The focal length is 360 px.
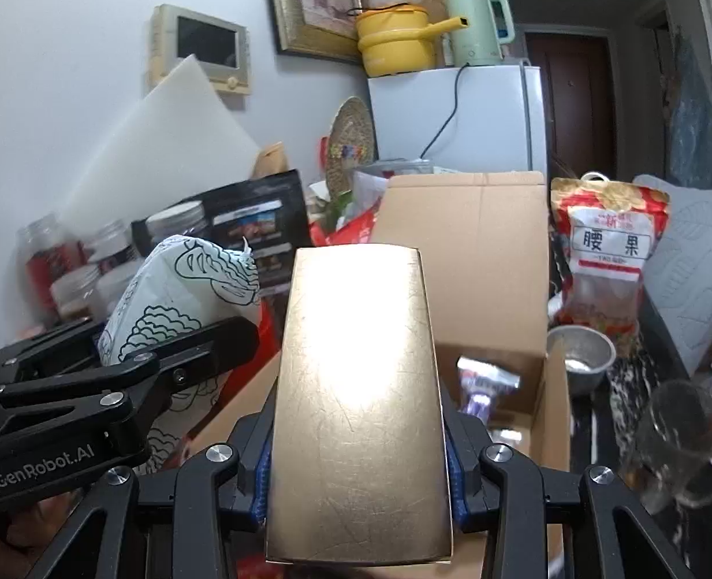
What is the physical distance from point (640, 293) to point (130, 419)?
52.3 cm

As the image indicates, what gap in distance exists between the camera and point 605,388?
0.36m

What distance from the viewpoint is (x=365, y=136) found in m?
0.76

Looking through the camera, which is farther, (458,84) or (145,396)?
(458,84)

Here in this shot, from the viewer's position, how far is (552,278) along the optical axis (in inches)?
24.33

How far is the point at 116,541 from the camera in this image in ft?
0.14

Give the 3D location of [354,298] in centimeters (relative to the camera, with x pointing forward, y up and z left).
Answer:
(11.0, -0.3, 0.0)

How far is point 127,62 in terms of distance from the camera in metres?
0.37

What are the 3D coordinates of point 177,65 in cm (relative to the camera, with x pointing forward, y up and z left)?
(43.5, 35.8, 28.7)

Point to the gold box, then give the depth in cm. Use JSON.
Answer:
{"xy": [361, 399], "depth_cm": 8.9}

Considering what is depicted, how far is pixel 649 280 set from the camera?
566mm

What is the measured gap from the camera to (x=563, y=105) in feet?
9.14

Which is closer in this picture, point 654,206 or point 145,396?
point 145,396

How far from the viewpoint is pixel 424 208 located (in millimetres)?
463

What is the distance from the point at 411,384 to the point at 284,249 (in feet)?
1.19

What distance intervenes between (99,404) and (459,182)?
1.571ft

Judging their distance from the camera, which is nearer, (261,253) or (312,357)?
(312,357)

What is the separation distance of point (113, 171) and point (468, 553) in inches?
23.38
